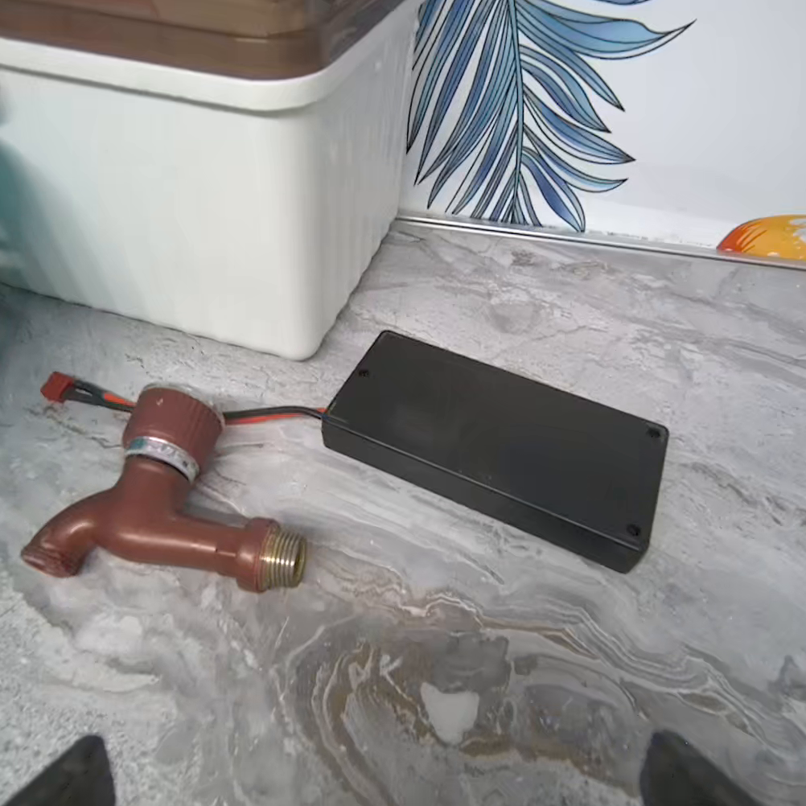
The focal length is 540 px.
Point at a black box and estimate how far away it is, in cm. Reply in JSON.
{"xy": [554, 462], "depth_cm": 23.3}
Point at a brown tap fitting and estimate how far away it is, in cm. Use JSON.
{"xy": [130, 520], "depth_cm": 21.2}
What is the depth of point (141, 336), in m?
0.31
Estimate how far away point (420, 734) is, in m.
0.19
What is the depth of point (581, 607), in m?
0.22
